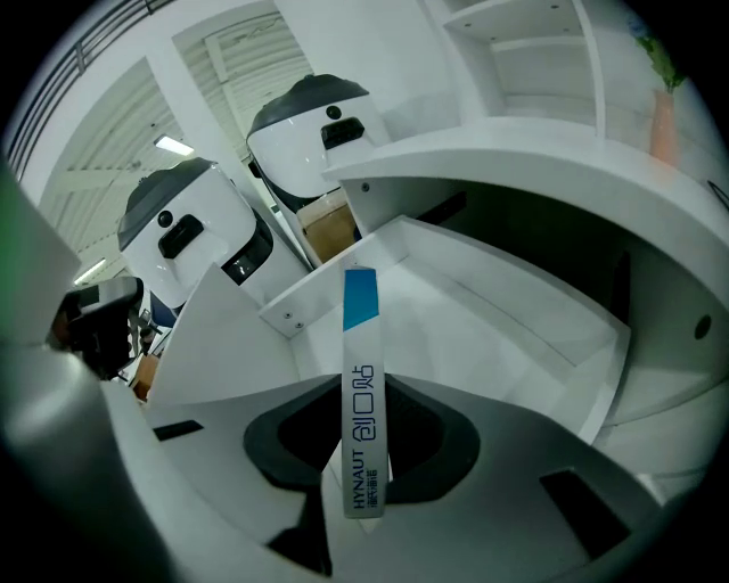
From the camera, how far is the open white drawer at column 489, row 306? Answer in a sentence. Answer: The depth of the open white drawer at column 489, row 306 is 199 millimetres.
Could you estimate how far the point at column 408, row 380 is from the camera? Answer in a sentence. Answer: Measured from the camera, the point at column 408, row 380 is 88 millimetres away.
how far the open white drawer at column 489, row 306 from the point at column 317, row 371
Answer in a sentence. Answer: The segment joining the open white drawer at column 489, row 306 and the point at column 317, row 371 has a length of 258 millimetres.
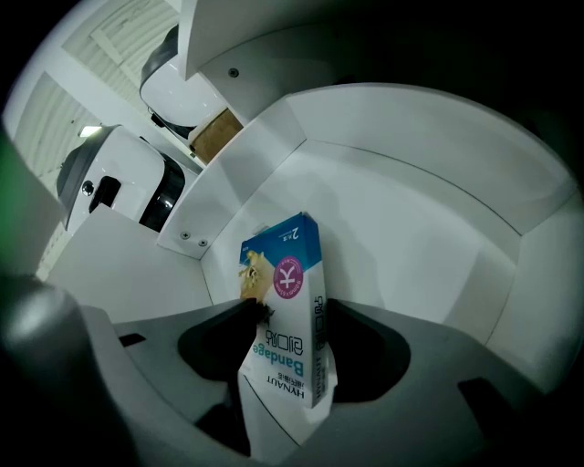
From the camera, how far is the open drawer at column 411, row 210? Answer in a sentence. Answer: The depth of the open drawer at column 411, row 210 is 96 millimetres.
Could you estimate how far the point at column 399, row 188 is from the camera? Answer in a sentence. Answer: Measured from the camera, the point at column 399, row 188 is 108 millimetres away.
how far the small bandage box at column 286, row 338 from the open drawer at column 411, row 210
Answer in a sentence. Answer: The segment joining the small bandage box at column 286, row 338 and the open drawer at column 411, row 210 has a length of 138 millimetres.
